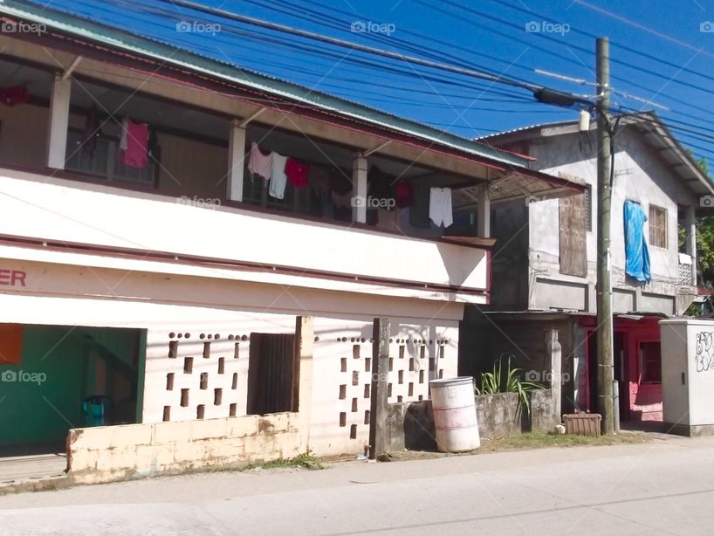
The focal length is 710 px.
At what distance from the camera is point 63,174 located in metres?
9.37

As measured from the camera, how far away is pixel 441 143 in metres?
13.3

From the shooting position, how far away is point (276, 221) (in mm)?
11682

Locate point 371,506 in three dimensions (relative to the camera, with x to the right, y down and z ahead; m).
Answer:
(0.16, 2.58, 7.77)

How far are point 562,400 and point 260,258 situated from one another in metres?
8.11

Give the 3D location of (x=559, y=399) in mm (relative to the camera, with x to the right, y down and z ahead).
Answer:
(4162, 2692, 14694)

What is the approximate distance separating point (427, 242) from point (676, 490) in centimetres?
642

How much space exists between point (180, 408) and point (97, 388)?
3004 mm

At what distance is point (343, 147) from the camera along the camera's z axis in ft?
43.1

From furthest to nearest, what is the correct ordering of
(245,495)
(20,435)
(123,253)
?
1. (20,435)
2. (123,253)
3. (245,495)

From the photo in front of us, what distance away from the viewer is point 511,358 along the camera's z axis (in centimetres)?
1615

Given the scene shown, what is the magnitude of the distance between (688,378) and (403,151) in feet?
24.6

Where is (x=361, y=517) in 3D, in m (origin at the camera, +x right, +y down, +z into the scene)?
(0.05, 2.53, 7.29)

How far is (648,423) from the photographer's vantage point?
16620 millimetres

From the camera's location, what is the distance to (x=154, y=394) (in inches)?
400

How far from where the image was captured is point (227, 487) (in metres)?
8.59

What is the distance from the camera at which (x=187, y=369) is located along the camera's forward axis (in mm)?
10634

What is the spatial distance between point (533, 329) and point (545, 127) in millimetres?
4790

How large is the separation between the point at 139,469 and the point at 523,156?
1000 cm

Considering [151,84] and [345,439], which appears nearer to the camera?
[151,84]

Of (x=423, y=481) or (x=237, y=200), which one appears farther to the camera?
(x=237, y=200)

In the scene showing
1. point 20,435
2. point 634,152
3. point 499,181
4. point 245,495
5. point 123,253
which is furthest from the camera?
point 634,152

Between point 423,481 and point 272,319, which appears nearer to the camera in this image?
point 423,481
